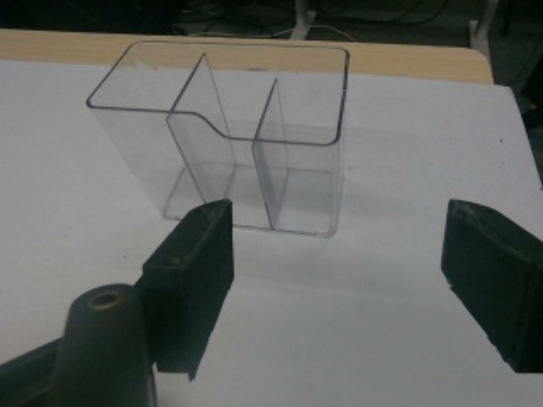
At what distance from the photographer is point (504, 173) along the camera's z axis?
0.852 ft

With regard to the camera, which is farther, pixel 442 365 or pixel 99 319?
pixel 442 365

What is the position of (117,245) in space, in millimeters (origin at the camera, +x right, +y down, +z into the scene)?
(-106, 29, 266)

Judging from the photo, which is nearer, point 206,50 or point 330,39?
point 206,50

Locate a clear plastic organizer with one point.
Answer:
(229,141)

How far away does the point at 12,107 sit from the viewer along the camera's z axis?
38.3cm

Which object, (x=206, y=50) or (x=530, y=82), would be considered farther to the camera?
(x=530, y=82)

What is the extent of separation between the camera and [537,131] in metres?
1.080

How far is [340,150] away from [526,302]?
135mm

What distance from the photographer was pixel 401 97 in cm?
32.3

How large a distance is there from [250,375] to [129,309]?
0.156 metres

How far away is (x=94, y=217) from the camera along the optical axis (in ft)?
0.930

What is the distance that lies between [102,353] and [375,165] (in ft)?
0.829

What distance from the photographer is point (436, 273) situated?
0.221 m

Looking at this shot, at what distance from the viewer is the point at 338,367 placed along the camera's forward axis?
19.8cm

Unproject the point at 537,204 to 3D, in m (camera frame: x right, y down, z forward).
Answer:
(0.186, 0.001, 0.241)

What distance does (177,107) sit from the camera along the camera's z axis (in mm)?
198

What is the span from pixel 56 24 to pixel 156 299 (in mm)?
1657
